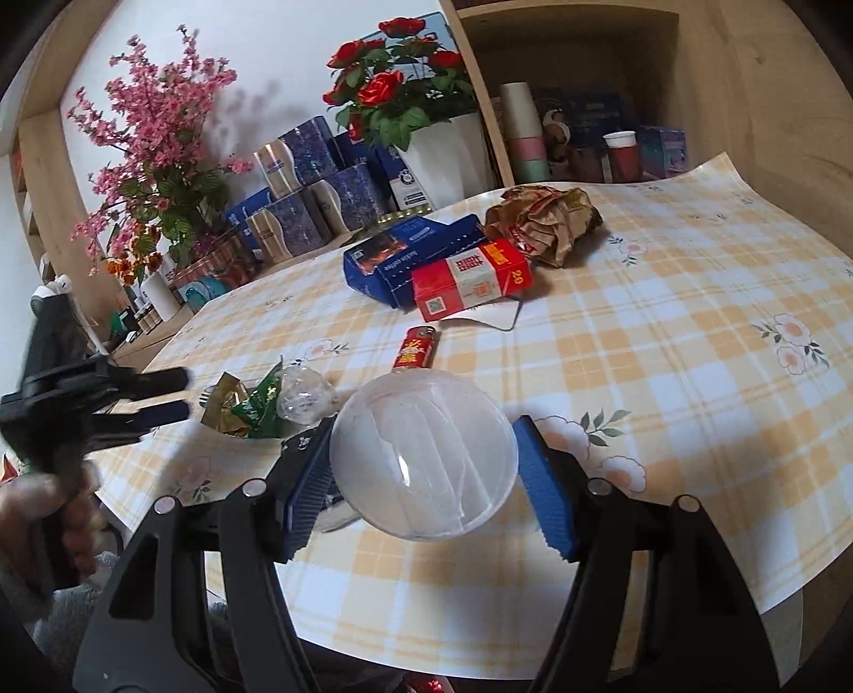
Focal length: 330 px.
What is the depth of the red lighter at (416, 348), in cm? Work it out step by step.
Actual span ≈ 2.6 cm
Opposite edges: (401, 344), (435, 354)
Apparent span = √((435 - 401)² + (354 - 344)²) = 35 px
Distance = focal length · actual span / apparent span = 330 · 2.6 / 35 = 24.5 cm
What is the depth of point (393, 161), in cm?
74.1
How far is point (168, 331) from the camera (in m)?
0.892
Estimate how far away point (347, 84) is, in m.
0.421
